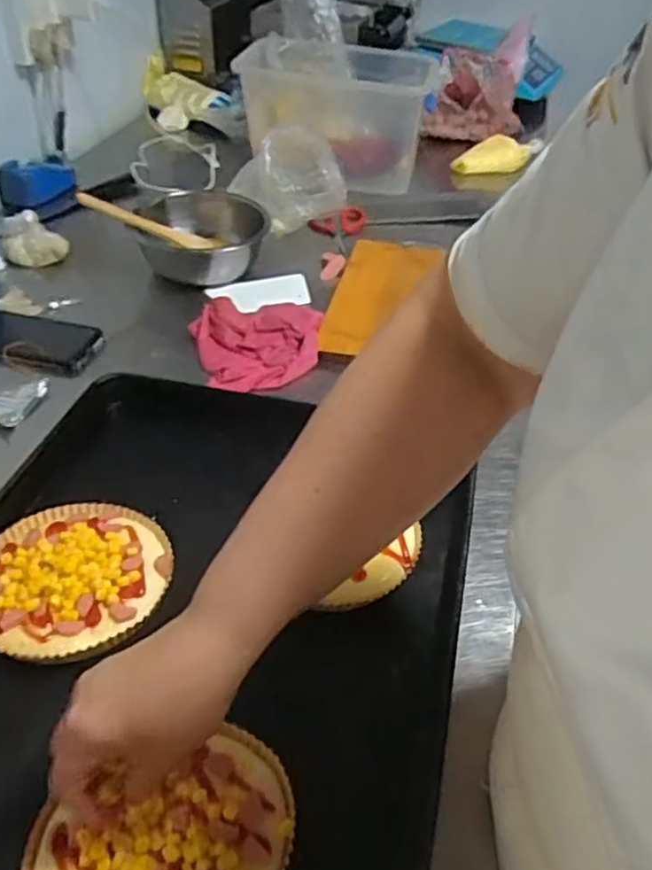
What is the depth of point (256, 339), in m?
0.803
